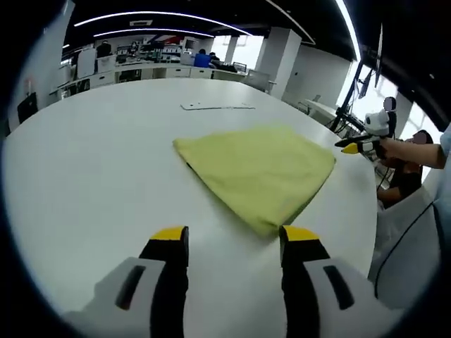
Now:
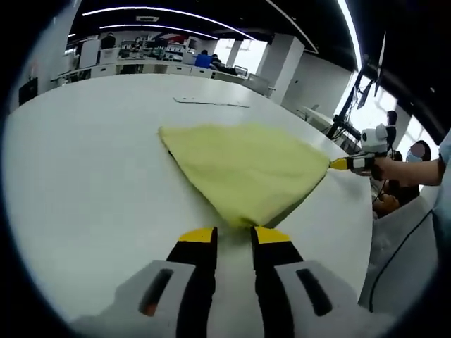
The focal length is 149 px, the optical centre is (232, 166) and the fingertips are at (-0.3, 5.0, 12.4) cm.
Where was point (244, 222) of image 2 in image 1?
[264, 224]
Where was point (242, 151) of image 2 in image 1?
[255, 157]
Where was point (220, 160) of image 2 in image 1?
[237, 168]
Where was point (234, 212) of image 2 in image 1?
[254, 216]
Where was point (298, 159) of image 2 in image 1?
[306, 160]
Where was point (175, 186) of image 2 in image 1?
[197, 196]
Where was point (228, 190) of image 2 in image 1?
[247, 197]
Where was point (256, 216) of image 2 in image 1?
[273, 218]
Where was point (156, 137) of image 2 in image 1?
[172, 150]
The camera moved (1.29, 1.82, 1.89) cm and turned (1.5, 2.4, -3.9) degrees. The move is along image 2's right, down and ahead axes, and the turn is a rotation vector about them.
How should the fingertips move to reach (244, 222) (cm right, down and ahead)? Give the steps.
In image 1: (264, 224)
Lens distortion: small
Without the rotation = (264, 224) rotated by (-1.5, -2.4, 3.9) degrees = (254, 230)
Shift in x = 254 − 244 = 10 px
Pixels from centre = 254 − 232 = 22 px
Depth = (focal length × move right − pixels from centre × move ahead) / shift = (149 × 1.29 − 22 × 1.89) / 10 = (192.21 − 41.58) / 10 = 150.63 / 10 = 15.1 cm
Right of the camera ≈ 1.3 cm
Down from the camera ≈ 6.0 cm
From the fingertips = (right, down, depth) − fingertips = (1.3, 6.0, 15.1) − (-0.3, 5.0, 12.4) = (1.6, 1.0, 2.7) cm
Between the fingers? no
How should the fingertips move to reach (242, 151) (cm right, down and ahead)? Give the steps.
In image 1: (255, 157)
Lens distortion: small
Without the rotation = (255, 157) rotated by (-1.5, -2.4, 3.9) degrees = (249, 162)
Shift in y = 162 − 151 = 11 px
Pixels from centre = 162 − 166 = -4 px
Depth = (focal length × move down − pixels from centre × move ahead) / shift = (149 × 1.82 − (-4) × 1.89) / 11 = (271.18 − (-7.56)) / 11 = 278.74 / 11 = 25.3 cm
Right of the camera = (x − centre x) × depth / focal length = (242 − 232) × 25.3 / 149 = 1.7 cm
Down from the camera = (y − centre y) × depth / focal length = (151 − 166) × 25.3 / 149 = -2.5 cm
From the fingertips = (right, down, depth) − fingertips = (1.7, -2.5, 25.3) − (-0.3, 5.0, 12.4) = (2.0, -7.5, 12.9) cm
Between the fingers? no
